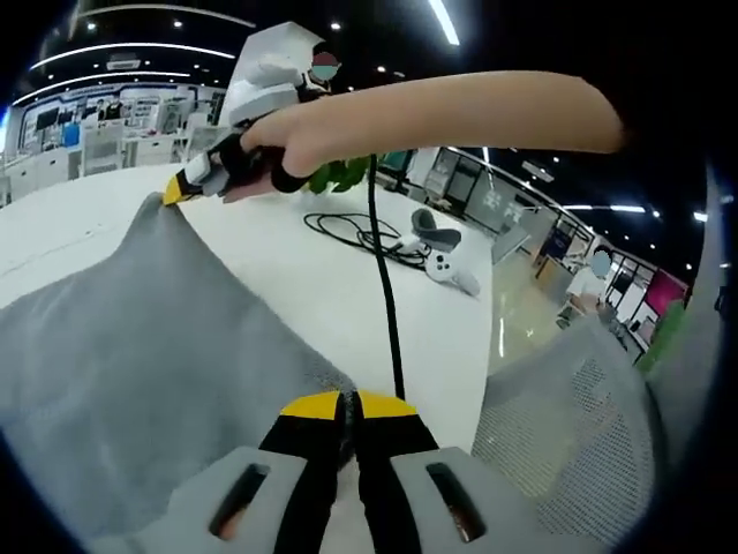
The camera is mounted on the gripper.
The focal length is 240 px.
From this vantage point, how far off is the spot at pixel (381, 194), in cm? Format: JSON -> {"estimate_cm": 128.5}
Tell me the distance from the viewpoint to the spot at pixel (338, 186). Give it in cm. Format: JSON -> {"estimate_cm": 64.0}
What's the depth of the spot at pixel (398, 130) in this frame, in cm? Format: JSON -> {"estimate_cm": 14.0}
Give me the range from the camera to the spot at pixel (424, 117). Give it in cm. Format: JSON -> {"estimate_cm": 12.7}
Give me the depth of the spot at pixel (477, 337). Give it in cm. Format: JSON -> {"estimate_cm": 36.3}
